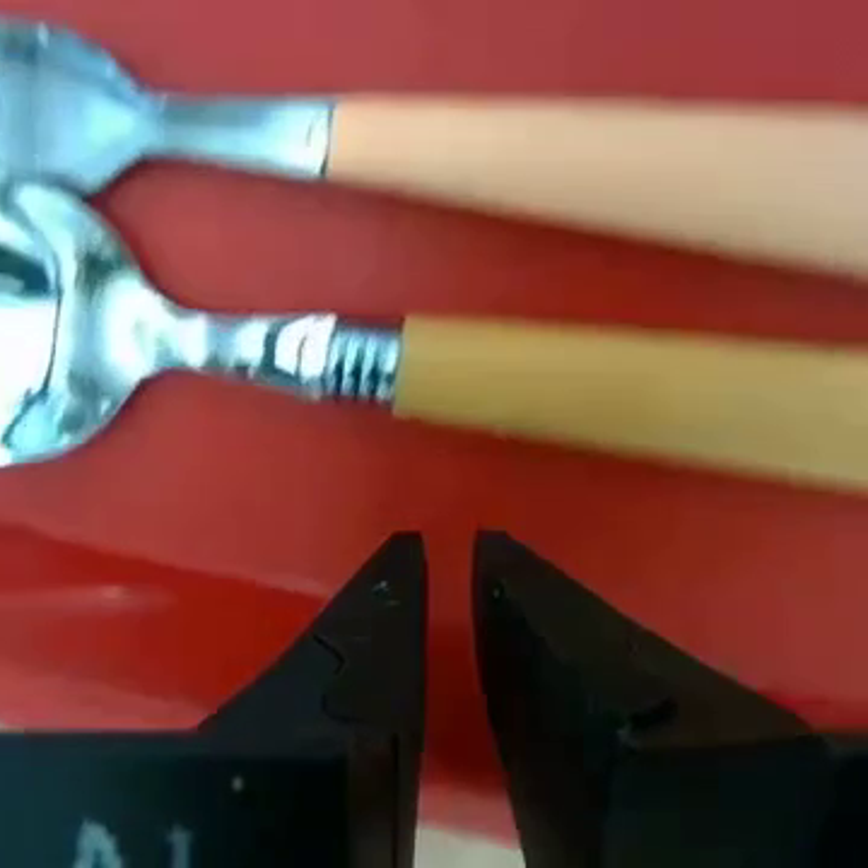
[request] Does the direction the gripper faces take it within 20 millimetres of the spoon at <324, 362>? (yes/no)
[reply] No
[request] Along the approach axis, how far is the spoon at <324, 362> ahead of the jaws in millimeters? Roughly is fine.
[reply] 17
[request] With depth held fixed, what translation aligns the gripper with the fork at <324, 145> in millimeters? Roughly is fine.
[reply] left by 18; up by 57
[request] What is the remaining forward travel for the fingers to reach the fork at <324, 145> in millimeters? Roughly is fine.
[reply] 20
